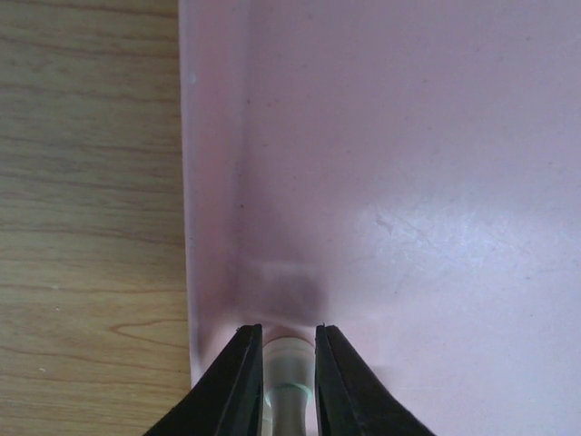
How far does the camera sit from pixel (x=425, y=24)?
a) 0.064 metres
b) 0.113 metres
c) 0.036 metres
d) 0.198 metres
a) 0.064 metres

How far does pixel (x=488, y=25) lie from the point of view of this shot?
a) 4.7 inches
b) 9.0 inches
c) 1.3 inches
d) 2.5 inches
d) 2.5 inches

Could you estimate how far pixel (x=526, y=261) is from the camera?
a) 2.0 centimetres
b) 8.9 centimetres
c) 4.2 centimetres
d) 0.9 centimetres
b) 8.9 centimetres

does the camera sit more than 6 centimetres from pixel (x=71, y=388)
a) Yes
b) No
a) Yes

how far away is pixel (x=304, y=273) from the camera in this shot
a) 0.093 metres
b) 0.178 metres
a) 0.093 metres

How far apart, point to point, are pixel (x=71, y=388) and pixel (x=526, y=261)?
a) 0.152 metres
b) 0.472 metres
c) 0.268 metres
a) 0.152 metres

